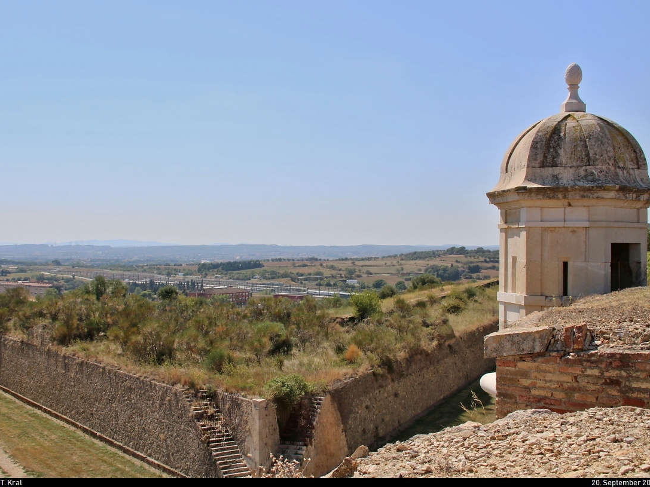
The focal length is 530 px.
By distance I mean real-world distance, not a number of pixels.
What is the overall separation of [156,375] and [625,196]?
11942 mm

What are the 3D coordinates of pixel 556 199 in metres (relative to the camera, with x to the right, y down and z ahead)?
(3.49, -0.66, 7.99)

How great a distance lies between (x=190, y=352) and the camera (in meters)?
16.9

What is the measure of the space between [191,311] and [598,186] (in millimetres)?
19100

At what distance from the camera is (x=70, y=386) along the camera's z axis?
17.6 meters

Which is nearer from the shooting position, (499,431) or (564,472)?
(564,472)

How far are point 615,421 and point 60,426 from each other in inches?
698

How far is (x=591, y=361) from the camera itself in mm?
4875

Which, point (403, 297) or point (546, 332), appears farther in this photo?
point (403, 297)

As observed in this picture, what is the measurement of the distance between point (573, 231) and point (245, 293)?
46.6 metres

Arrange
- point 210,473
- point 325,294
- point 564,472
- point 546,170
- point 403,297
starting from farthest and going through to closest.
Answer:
point 325,294 → point 403,297 → point 210,473 → point 546,170 → point 564,472

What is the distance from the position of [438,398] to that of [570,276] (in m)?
11.5

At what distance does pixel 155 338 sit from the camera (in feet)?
55.2

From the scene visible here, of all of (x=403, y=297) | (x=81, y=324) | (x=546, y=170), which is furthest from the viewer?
(x=403, y=297)

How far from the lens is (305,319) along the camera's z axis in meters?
20.8

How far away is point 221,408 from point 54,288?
52.5 meters

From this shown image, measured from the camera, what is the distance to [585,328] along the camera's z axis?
5.04 metres

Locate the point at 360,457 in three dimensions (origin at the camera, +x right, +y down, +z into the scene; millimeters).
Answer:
(334, 2035, 5015)

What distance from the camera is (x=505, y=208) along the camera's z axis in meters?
8.71

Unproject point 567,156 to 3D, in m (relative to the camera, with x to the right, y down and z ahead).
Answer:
(3.77, -1.35, 8.25)

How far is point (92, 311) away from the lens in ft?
72.3

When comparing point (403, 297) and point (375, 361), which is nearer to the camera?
point (375, 361)

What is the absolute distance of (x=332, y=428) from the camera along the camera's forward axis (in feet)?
41.8
